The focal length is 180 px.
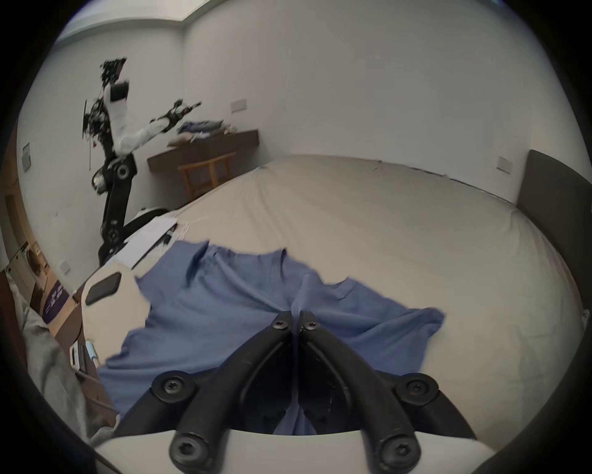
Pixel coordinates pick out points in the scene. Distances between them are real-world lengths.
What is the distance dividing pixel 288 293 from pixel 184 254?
0.225 meters

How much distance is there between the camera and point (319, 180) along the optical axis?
28.23 inches

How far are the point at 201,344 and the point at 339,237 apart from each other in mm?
331

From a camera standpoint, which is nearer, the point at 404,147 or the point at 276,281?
the point at 276,281

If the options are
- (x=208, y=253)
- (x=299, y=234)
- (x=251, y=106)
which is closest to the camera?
(x=208, y=253)

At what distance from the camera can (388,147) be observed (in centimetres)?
98.6

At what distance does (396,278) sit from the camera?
27.5cm

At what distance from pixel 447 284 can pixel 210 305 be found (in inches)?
16.24

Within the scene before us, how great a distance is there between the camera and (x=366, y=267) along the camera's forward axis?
11.99 inches

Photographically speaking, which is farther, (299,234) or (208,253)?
(299,234)

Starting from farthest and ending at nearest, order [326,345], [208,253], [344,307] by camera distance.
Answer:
[208,253], [344,307], [326,345]

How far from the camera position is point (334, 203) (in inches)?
20.61

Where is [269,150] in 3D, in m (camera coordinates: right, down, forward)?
(-0.227, -0.736, 1.349)

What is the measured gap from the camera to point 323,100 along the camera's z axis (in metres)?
0.966

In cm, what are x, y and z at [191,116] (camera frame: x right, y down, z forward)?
(-114.1, -132.3, 138.7)

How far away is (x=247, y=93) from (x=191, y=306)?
1591mm

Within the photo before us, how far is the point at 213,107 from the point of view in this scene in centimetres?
126.0

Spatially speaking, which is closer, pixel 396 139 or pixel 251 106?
pixel 396 139

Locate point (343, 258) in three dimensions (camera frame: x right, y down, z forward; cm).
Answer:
(9.1, 4.0, 32.8)

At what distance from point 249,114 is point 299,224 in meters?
1.333

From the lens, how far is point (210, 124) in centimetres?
109.7

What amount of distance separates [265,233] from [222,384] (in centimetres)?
37.6

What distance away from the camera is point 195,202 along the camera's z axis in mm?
617
